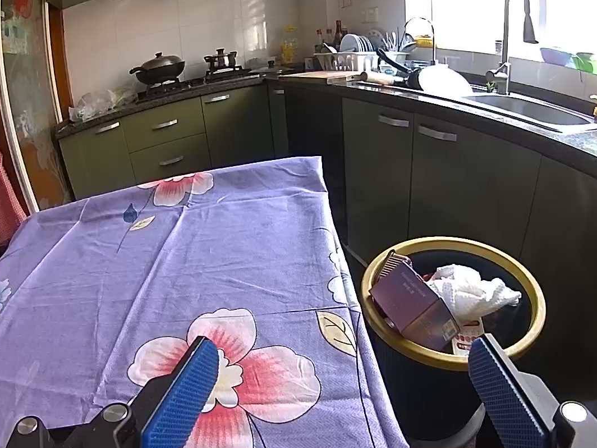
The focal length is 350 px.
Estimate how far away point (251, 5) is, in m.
1.922
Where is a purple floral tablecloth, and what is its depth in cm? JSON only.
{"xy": [163, 285], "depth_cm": 35.6}
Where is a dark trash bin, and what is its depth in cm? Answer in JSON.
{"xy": [421, 386], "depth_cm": 38.6}
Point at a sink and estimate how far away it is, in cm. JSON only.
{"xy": [528, 108], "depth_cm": 91.3}
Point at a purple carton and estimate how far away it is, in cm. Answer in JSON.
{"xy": [416, 302], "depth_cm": 34.6}
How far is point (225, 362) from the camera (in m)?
0.269
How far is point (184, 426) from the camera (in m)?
0.080
